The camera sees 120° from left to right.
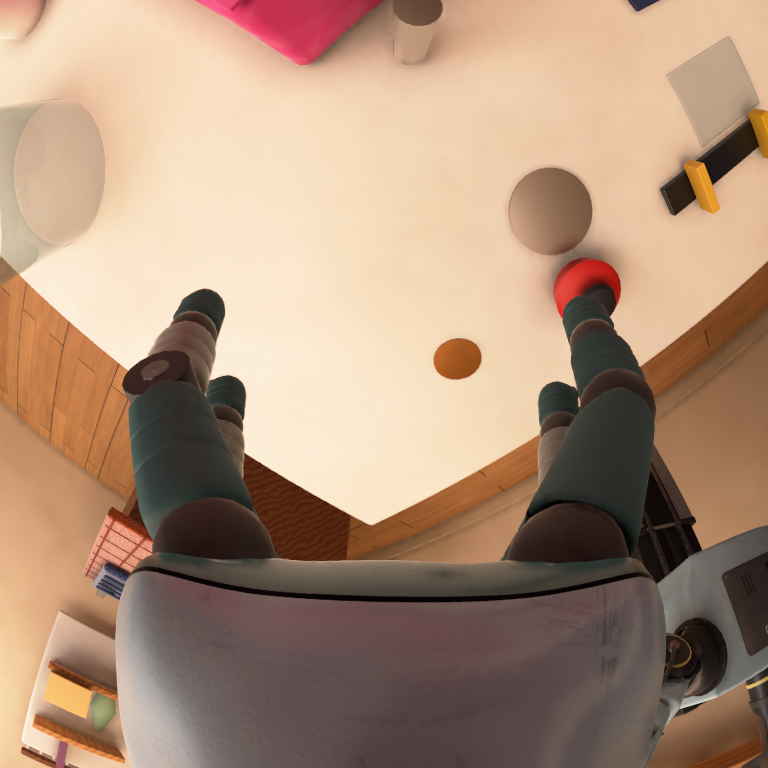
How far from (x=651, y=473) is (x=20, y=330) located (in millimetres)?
2822

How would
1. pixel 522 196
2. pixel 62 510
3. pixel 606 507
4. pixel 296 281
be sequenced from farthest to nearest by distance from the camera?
pixel 62 510 → pixel 296 281 → pixel 522 196 → pixel 606 507

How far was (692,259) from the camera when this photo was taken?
310 mm

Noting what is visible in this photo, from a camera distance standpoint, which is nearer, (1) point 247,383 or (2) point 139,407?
(2) point 139,407

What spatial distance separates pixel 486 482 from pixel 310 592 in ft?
6.585

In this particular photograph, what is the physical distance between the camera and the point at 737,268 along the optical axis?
30.4cm

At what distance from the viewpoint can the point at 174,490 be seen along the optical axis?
0.046m

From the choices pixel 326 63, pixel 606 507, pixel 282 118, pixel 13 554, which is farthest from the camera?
pixel 13 554

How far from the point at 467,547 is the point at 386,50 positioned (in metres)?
2.130

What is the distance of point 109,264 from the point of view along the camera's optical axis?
337 mm

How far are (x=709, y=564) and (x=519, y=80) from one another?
25.50 inches

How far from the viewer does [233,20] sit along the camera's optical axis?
4.15 inches

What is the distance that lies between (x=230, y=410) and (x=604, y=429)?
11.3cm

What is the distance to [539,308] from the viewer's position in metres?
0.368

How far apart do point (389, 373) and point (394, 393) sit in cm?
3.1

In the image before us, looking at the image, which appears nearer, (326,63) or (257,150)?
(326,63)

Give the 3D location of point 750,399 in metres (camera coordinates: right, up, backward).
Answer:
(1.673, -0.071, -1.070)

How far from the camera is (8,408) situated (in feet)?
5.648

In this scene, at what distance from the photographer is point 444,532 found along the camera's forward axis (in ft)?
6.799

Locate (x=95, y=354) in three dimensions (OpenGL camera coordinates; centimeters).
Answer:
(-144.4, 14.8, -143.2)

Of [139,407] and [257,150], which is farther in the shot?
[257,150]

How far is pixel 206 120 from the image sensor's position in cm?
25.2

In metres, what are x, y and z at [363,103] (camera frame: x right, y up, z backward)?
(-0.018, 0.242, -0.251)
